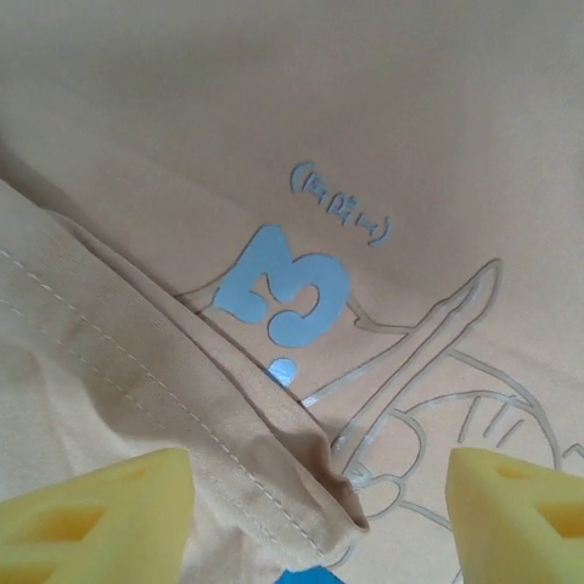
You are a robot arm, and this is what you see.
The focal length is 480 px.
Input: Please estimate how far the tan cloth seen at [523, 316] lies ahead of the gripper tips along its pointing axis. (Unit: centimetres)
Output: In the gripper's forward direction, the gap from the tips to the tan cloth seen at [523, 316] measures 4.4 centimetres.
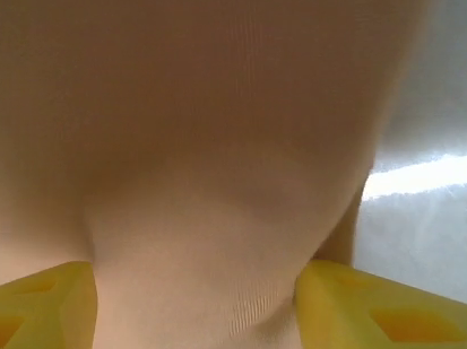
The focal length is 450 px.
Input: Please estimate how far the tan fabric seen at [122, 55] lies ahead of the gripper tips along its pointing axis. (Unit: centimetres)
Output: In the gripper's forward direction, the gap from the tips to the tan fabric seen at [122, 55] measures 2.6 centimetres.
